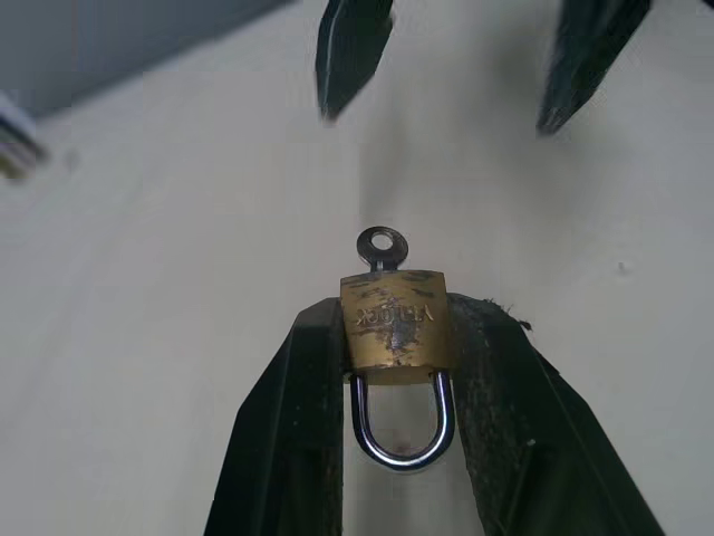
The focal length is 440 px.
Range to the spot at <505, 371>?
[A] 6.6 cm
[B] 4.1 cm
[A]

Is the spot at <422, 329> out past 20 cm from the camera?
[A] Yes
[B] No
[B]

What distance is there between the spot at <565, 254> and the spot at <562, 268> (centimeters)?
0.6 cm

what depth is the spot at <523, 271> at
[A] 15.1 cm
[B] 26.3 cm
[A]

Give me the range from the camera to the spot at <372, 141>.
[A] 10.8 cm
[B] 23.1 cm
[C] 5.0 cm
[B]

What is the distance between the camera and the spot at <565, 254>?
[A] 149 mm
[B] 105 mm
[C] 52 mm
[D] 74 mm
[A]

